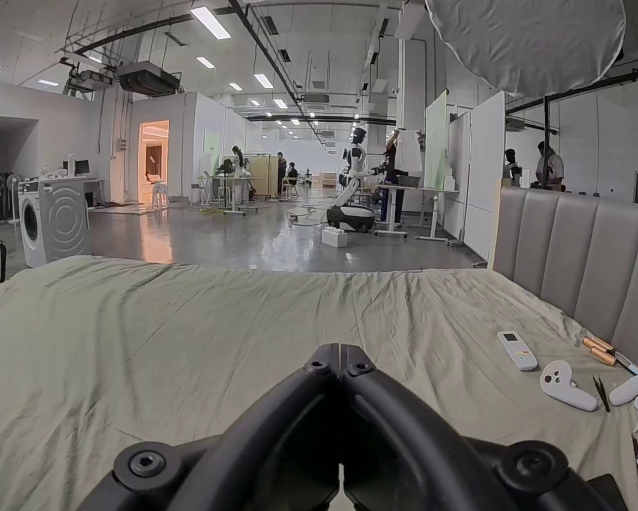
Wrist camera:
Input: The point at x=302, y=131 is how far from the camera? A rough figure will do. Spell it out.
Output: seven hundred six centimetres
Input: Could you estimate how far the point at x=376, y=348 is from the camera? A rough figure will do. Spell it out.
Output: fifty-eight centimetres
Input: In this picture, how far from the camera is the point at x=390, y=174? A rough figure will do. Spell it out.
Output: four hundred ten centimetres
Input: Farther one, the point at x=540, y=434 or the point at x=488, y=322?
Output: the point at x=488, y=322
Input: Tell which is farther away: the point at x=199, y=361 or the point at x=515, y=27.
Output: the point at x=515, y=27
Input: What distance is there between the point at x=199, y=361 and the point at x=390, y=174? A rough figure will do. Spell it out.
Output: four hundred ten centimetres
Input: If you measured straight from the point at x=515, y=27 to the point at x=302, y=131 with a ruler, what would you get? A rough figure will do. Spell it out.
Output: six hundred ninety-eight centimetres
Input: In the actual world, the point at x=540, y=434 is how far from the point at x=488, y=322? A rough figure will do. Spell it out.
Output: thirty-eight centimetres
